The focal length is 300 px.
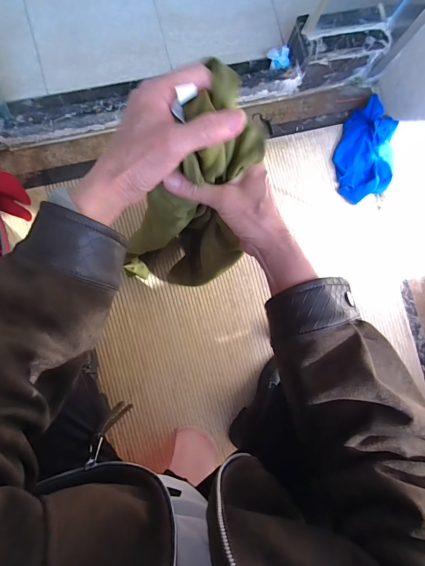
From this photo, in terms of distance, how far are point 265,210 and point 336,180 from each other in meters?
0.58

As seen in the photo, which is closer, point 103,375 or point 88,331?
point 88,331

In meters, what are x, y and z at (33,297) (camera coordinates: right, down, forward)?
(-0.122, 0.010, 0.205)

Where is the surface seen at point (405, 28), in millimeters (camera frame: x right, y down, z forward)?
(432, -569, 679)

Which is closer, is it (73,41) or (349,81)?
(73,41)

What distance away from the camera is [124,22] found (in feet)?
2.42

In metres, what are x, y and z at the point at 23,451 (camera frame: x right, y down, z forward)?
(-0.139, 0.123, 0.221)

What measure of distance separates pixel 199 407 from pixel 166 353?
14.2 cm

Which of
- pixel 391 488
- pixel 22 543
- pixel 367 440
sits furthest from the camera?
pixel 367 440

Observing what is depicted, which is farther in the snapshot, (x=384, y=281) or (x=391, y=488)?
(x=384, y=281)

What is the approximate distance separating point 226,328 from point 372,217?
46.0 cm

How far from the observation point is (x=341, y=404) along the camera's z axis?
247 mm

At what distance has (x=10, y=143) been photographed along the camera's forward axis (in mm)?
657

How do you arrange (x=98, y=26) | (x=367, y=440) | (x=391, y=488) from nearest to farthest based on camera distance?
(x=391, y=488) → (x=367, y=440) → (x=98, y=26)

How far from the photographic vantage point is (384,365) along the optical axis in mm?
255

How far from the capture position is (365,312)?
742mm

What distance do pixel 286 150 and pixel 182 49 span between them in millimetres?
349

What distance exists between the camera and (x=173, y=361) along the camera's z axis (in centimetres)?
68.3

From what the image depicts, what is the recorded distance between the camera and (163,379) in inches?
26.66

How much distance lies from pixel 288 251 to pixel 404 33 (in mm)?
772

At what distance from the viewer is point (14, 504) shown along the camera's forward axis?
17.9 cm

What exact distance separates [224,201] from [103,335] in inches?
19.54

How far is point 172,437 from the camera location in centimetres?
67.2
